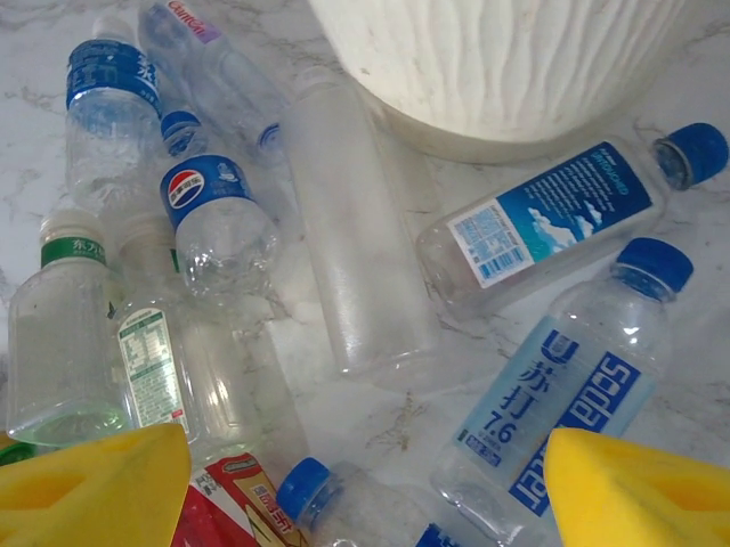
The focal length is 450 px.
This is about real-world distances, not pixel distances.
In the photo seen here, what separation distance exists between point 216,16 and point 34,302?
0.283 metres

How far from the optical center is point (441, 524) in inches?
9.55

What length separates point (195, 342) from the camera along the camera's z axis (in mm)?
256

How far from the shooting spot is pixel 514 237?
0.223 meters

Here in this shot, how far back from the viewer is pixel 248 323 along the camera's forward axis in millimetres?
304

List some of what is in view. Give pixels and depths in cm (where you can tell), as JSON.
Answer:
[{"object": "pale bottle", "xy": [63, 331], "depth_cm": 26.4}, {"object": "clear bottle", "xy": [570, 399]}, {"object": "plain unlabelled bottle", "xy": [354, 262]}, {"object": "Pepsi bottle", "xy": [211, 211], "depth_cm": 26.6}, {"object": "blue-capped bottle", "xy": [342, 507], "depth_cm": 23.2}, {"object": "red-and-gold label", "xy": [245, 490], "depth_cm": 23.2}]

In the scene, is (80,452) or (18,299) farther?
(18,299)

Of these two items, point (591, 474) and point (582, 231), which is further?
point (582, 231)

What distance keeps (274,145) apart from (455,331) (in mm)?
175

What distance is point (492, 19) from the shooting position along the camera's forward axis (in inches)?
6.88

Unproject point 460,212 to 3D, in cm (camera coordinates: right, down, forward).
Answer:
(5.1, -3.4, 23.9)

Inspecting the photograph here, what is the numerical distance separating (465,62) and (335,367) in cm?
18.4

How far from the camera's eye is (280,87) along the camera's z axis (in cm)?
35.4

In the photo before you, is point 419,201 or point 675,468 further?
point 419,201

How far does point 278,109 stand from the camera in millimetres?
307

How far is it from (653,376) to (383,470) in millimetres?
148

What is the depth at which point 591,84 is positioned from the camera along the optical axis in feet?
0.728

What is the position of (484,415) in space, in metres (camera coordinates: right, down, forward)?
(0.054, 0.063, 0.203)
